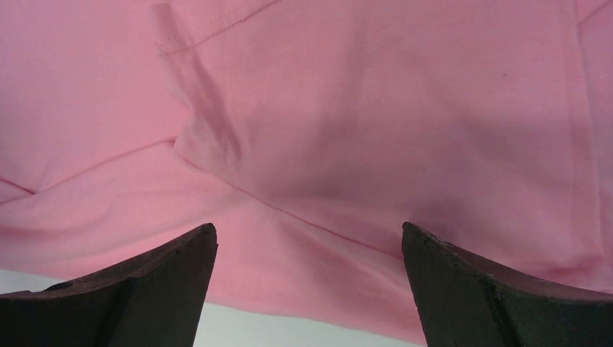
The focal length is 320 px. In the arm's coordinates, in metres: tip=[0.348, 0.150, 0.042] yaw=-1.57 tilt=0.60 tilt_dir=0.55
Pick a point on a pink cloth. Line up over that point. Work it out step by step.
Pink cloth: at (350, 117)
Where the gripper would land: (324, 212)
Gap right in the picture ≈ 0.013 m
Gap up in the picture ≈ 0.052 m
Picture right, in the arm's axes = (cos(yaw), sin(yaw)) = (cos(-1.57), sin(-1.57)) = (0.001, -1.000)
Picture up, in the arm's axes = (-sin(yaw), cos(yaw)) = (1.000, 0.001)
Move = gap right × picture right + gap up × picture up = 0.013 × (0.001, -1.000) + 0.052 × (1.000, 0.001) = (0.052, -0.013) m
Goal = tip + move = (0.348, 0.150) + (0.052, -0.013) = (0.400, 0.137) m
Length of the move = √(0.052² + (-0.013)²) = 0.054 m
Already lined up (within 0.02 m)? 0.054 ≥ 0.02, so no
